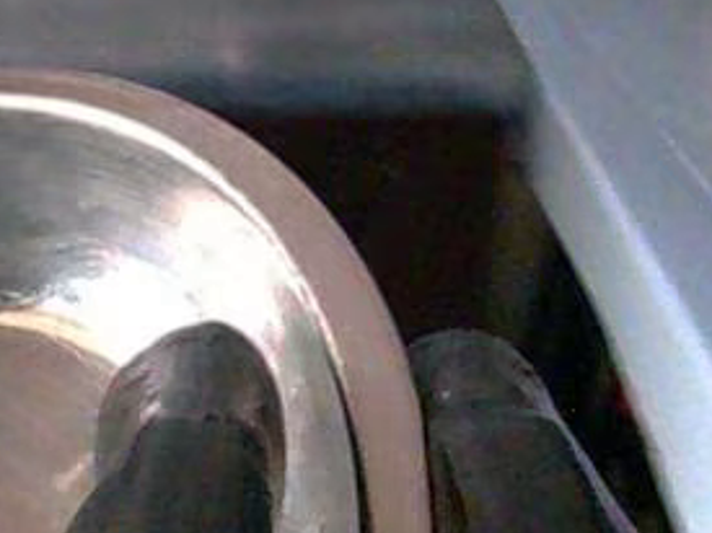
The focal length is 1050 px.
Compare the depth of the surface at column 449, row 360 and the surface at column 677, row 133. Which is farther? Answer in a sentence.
From the camera's viewpoint, the farther of the surface at column 449, row 360 and the surface at column 677, row 133 is the surface at column 677, row 133.
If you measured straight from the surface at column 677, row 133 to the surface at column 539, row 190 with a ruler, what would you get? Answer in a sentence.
The surface at column 677, row 133 and the surface at column 539, row 190 are 0.055 m apart.
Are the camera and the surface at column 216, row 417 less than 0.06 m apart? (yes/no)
No.
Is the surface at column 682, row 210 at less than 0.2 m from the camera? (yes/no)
No.
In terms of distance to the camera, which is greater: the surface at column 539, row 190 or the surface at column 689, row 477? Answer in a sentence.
Comparing the surface at column 689, row 477 and the surface at column 539, row 190, the more distant object is the surface at column 539, row 190.
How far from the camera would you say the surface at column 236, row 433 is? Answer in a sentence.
The depth at the surface at column 236, row 433 is 0.075 m.
